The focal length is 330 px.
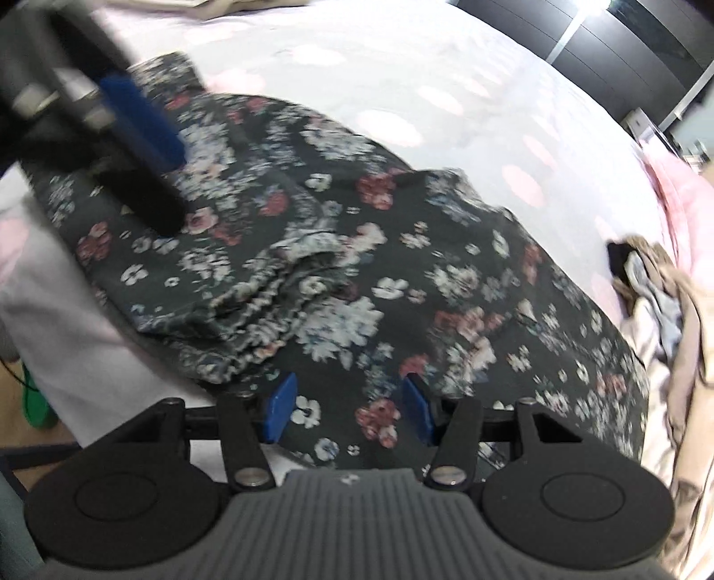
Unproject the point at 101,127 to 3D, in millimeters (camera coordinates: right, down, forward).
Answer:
(-113, -77, 102)

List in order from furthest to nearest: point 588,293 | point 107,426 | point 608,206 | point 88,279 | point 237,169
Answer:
point 608,206 > point 588,293 > point 237,169 > point 88,279 > point 107,426

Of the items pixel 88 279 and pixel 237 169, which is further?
pixel 237 169

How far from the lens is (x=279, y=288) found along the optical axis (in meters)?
0.190

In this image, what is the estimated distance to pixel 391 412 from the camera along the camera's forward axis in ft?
0.608

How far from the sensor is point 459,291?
205 millimetres

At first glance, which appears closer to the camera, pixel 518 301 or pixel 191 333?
pixel 191 333

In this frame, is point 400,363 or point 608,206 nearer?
point 400,363

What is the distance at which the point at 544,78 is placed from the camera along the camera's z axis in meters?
0.755

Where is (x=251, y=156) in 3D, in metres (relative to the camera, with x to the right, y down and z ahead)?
(-0.077, -0.108, 0.227)

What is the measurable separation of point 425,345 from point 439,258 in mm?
57

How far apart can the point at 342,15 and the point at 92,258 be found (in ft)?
2.139

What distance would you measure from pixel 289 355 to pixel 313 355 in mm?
14

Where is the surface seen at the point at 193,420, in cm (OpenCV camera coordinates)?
(-4.4, 3.4, 8.0)

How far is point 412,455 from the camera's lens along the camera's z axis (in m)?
0.177

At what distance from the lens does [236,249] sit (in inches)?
7.93

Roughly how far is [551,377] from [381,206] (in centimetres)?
17.6

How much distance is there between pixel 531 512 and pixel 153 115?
17.8cm

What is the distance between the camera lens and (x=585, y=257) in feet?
1.133

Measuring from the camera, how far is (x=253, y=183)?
22.0 cm

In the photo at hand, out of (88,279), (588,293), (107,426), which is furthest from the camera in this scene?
(588,293)

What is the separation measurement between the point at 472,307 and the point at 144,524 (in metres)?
0.211

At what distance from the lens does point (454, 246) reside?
21.4 cm
